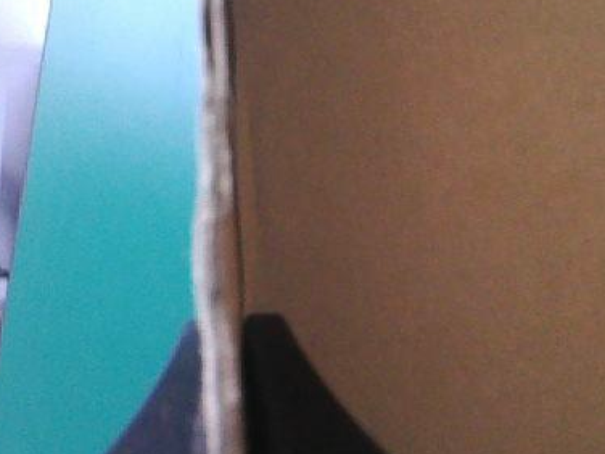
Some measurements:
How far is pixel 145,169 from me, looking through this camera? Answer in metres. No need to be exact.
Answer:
0.44 metres
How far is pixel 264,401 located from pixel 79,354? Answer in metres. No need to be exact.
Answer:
0.42 metres
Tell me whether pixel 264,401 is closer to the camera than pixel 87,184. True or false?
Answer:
true
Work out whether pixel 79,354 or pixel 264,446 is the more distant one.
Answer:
pixel 79,354
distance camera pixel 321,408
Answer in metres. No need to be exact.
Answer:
0.09 metres
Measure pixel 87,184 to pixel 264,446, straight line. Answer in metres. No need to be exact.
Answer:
0.41 metres
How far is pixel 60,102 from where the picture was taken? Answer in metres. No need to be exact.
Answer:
0.49 metres
